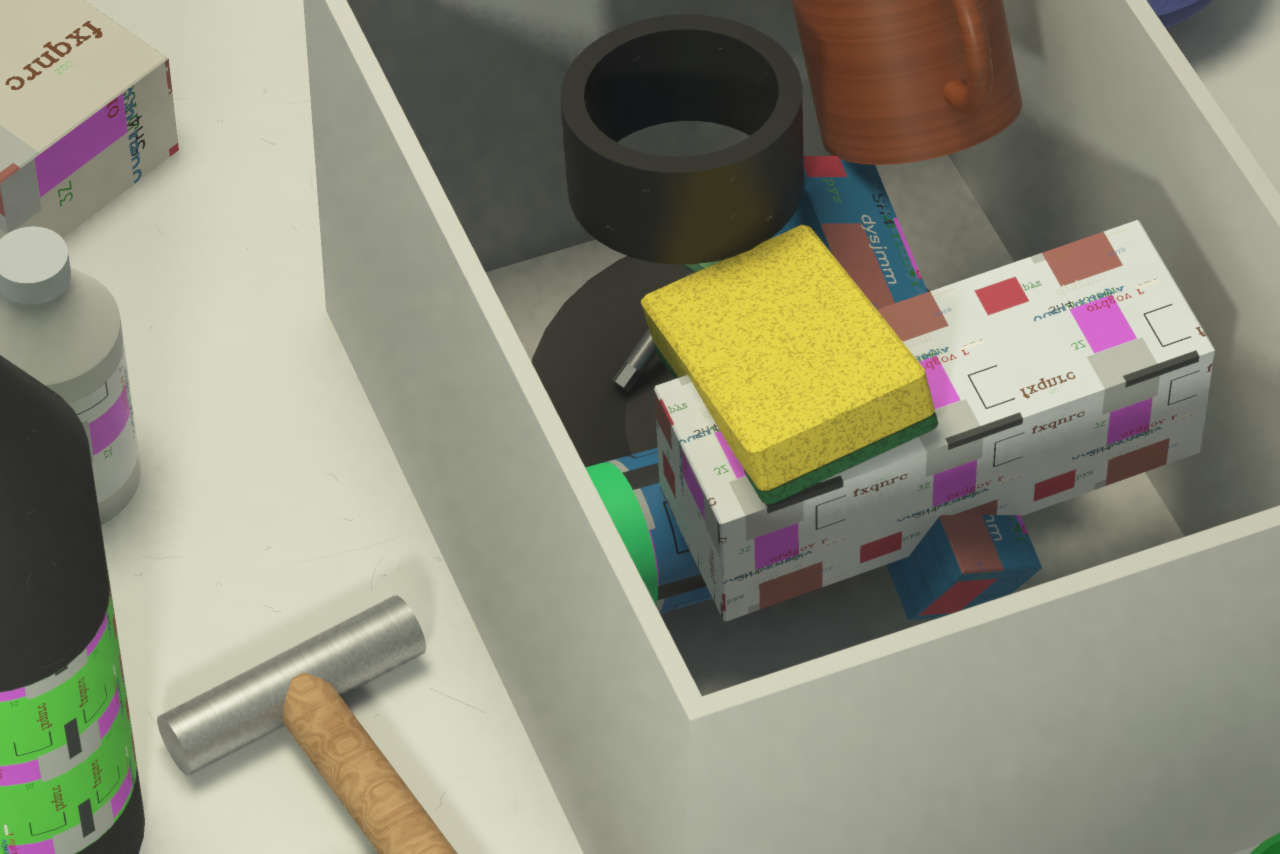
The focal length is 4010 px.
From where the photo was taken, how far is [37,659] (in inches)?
56.42

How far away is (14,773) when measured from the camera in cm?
148.0

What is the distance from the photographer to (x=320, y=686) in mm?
1603

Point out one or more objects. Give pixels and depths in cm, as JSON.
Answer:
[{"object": "hammer", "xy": [319, 721], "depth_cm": 159.1}]

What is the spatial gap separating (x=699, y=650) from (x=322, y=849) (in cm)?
17.8

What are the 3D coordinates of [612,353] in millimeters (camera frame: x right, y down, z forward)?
(-12, -32, 1729)

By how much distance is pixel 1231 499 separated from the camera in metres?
1.623

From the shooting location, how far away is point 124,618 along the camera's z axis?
5.421 ft

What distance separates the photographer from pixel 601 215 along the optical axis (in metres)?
1.561

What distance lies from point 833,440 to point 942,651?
0.127m

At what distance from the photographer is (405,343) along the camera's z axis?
1.618 metres

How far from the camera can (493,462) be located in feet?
5.015

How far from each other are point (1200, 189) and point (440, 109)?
0.327m

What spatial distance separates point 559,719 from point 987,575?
0.175 m

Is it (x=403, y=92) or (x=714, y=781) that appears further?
(x=403, y=92)

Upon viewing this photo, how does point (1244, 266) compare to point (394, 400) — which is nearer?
point (1244, 266)

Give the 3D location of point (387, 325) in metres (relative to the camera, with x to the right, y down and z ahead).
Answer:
(-0.104, -0.042, 1.642)

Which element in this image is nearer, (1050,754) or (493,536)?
(1050,754)
